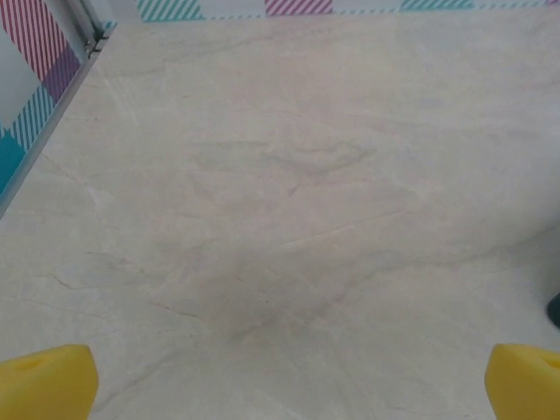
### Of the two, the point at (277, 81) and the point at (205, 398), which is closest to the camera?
The point at (205, 398).

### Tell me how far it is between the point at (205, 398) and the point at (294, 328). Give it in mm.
71 millimetres.

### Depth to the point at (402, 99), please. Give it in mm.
385 millimetres.

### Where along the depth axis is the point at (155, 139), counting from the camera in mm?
388 millimetres.

